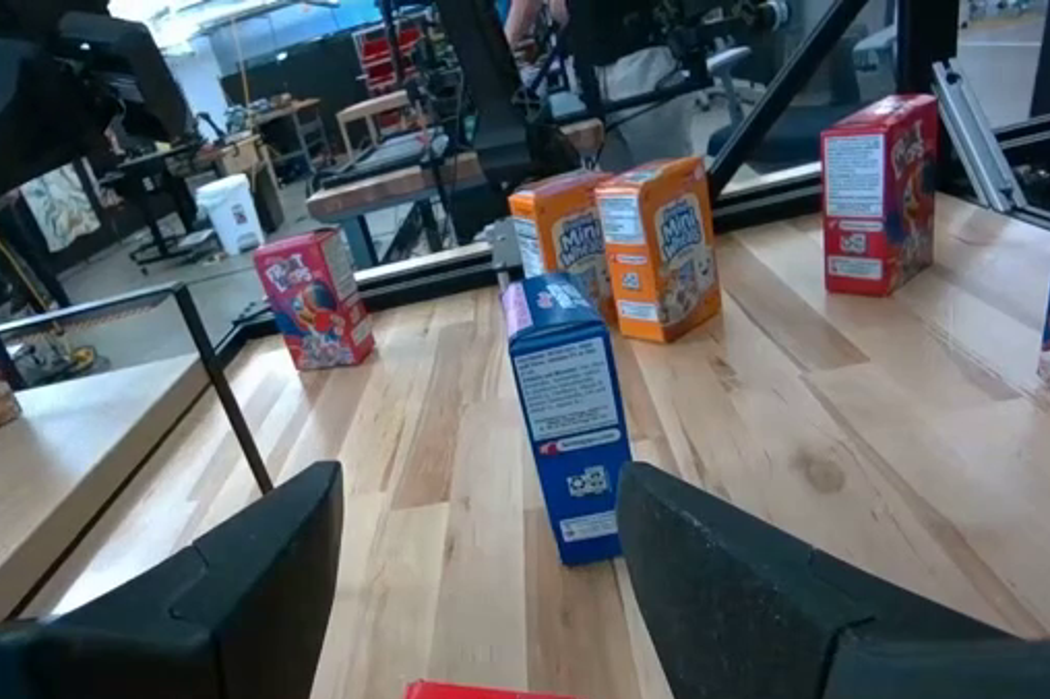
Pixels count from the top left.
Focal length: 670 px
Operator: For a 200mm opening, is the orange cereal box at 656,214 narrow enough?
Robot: Yes.
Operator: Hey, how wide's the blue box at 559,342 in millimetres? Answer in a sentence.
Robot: The width of the blue box at 559,342 is 40mm.
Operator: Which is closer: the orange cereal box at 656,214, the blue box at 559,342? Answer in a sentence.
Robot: Between the orange cereal box at 656,214 and the blue box at 559,342, the lens is nearest to the blue box.
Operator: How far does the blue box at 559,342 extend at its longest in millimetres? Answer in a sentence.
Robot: The longest side of the blue box at 559,342 is approximately 138mm.
